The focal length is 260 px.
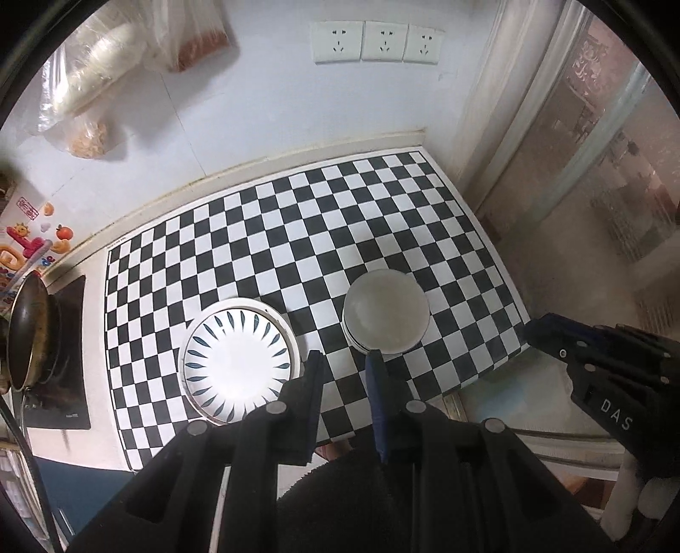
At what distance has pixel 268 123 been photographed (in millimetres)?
424

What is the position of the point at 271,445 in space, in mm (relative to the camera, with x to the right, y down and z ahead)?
(-20, 45, 63)

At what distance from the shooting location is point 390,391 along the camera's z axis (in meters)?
0.088

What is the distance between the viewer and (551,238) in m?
0.428

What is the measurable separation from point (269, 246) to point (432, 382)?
0.374 m

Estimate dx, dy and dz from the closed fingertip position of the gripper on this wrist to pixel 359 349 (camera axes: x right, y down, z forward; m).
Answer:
(0.027, 0.060, 0.272)

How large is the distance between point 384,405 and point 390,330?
246 mm

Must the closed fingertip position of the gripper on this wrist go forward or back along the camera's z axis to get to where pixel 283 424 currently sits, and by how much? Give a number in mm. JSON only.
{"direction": "back", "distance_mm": 58}

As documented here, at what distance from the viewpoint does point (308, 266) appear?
457 mm

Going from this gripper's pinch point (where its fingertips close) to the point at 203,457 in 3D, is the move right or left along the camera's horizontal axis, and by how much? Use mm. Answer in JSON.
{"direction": "left", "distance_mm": 38}

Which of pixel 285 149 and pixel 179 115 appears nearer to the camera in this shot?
pixel 179 115

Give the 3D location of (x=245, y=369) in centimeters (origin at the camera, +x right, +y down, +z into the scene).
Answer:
(-14.9, 12.4, 36.8)

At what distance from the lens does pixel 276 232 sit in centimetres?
48.1

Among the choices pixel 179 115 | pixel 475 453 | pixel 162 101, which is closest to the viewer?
pixel 475 453

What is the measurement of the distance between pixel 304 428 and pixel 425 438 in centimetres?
3.7

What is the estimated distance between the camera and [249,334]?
38.5 centimetres

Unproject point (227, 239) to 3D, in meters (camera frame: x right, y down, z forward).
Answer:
(-0.227, -0.097, 0.473)

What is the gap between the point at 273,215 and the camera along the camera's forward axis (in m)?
0.495

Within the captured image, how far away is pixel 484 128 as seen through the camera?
412 millimetres

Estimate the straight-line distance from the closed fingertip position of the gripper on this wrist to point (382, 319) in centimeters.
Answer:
20.3

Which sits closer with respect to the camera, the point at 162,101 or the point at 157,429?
the point at 162,101

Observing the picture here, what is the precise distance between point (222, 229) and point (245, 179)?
0.132 meters

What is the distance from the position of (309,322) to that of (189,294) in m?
0.238

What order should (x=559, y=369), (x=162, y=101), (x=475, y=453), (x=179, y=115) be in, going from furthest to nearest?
(x=559, y=369), (x=179, y=115), (x=162, y=101), (x=475, y=453)

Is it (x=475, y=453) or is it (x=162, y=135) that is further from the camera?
(x=162, y=135)

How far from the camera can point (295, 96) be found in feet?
1.264

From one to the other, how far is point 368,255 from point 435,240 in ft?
0.469
